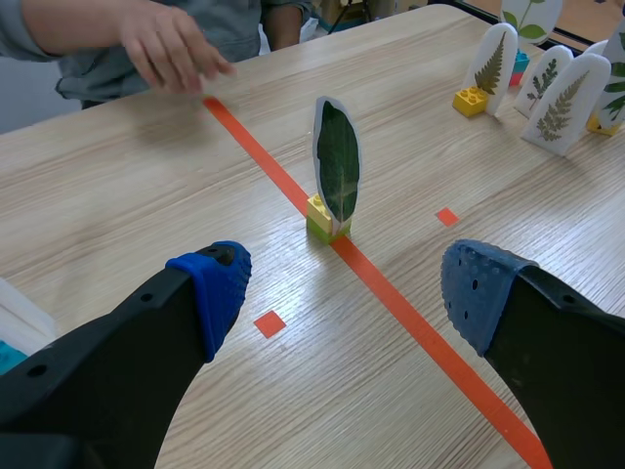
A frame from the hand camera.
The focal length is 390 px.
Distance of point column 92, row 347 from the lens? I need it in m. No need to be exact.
about 0.07 m
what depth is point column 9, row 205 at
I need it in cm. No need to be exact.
about 39 cm
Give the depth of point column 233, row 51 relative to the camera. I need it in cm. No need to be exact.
about 66 cm
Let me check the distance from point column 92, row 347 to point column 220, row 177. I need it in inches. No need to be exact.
about 15 in
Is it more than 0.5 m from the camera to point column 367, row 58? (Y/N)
Y
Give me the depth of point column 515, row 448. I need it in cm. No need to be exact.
about 28 cm
